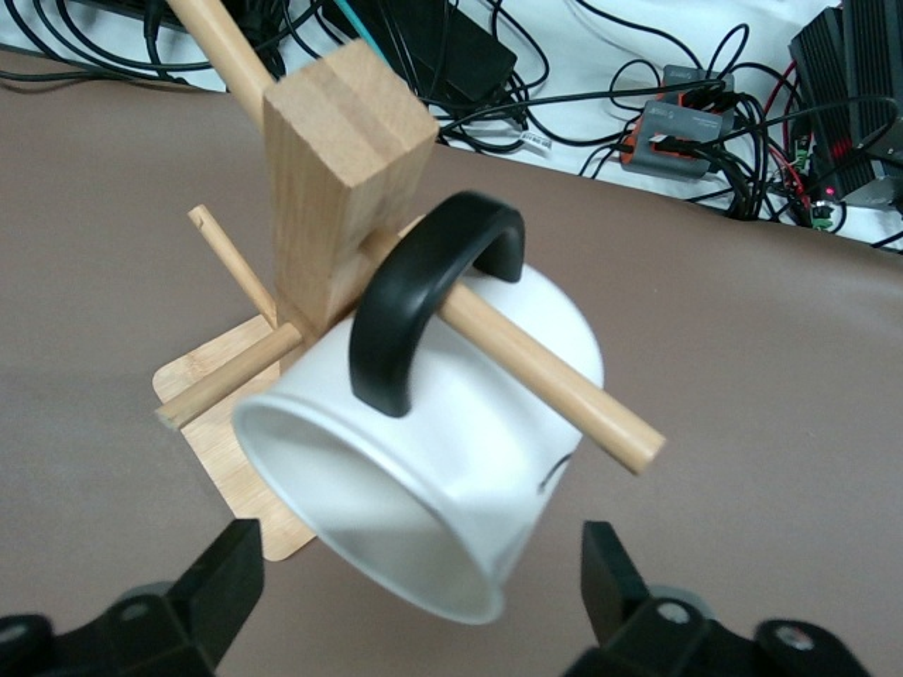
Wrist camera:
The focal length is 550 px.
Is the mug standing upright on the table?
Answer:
No, it is hanging by its handle from a wooden peg.
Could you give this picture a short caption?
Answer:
A white mug with a black handle hangs on a wooden stand in front of a robot gripper.
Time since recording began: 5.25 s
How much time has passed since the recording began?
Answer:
5.25 seconds
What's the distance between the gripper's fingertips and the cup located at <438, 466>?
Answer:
4.0 centimeters
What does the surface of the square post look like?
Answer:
It has a light, natural wood grain with visible streaks.
